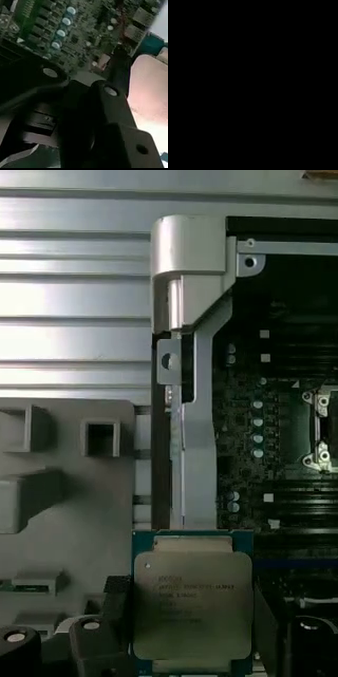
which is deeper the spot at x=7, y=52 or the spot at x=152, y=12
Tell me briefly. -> The more distant is the spot at x=7, y=52.
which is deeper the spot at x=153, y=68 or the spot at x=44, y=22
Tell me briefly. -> The more distant is the spot at x=44, y=22.
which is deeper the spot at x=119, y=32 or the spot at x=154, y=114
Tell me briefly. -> The more distant is the spot at x=119, y=32.
